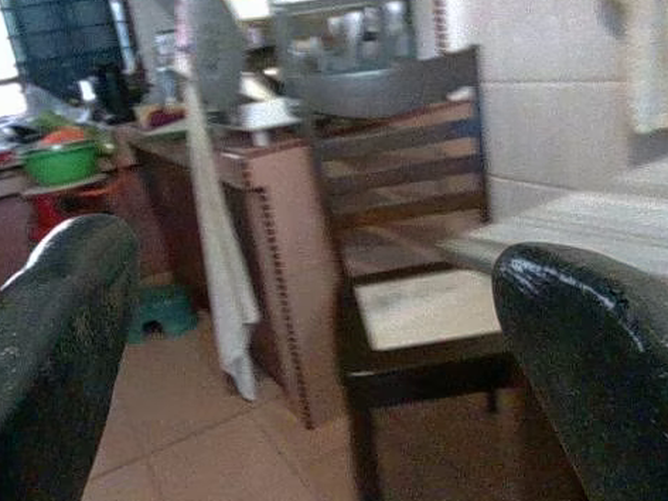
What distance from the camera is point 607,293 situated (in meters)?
0.078

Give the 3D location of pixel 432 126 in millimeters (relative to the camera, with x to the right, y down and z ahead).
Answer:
(189, -240, 1116)

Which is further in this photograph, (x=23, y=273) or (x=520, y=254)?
(x=520, y=254)

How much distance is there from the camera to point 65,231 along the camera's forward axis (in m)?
0.086

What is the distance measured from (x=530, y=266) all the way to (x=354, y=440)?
86.2cm

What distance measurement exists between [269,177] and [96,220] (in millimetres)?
1067

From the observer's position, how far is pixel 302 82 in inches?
43.01

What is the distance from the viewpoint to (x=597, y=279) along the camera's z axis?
3.18 inches

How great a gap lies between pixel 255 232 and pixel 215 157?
7.30 inches

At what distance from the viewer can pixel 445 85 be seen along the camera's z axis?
3.634ft

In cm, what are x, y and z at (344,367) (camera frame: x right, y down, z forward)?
(1.5, 17.4, 88.2)

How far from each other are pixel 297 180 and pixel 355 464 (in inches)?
21.63

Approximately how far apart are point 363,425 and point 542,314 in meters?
0.845

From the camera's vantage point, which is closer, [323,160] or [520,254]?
[520,254]

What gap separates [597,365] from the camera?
0.079 m

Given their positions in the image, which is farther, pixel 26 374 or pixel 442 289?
pixel 442 289

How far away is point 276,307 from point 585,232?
892 mm

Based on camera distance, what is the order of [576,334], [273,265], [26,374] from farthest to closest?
1. [273,265]
2. [576,334]
3. [26,374]

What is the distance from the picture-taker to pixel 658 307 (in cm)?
7.4

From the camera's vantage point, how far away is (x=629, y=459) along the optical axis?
0.075 m

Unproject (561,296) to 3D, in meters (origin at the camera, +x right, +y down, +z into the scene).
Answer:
(0.033, 0.007, 0.087)

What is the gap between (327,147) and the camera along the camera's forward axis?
1129 mm

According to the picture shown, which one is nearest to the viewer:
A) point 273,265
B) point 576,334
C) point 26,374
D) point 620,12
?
point 26,374
